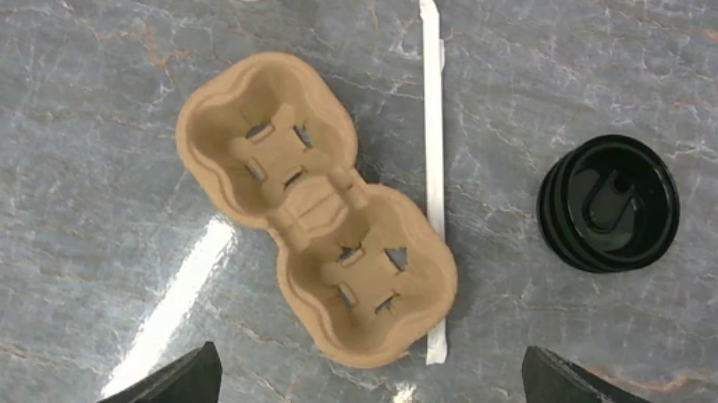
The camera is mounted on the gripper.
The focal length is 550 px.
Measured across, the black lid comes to 3.6 inches.
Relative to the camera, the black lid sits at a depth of 14.5 inches.
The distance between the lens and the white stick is 15.6 inches.
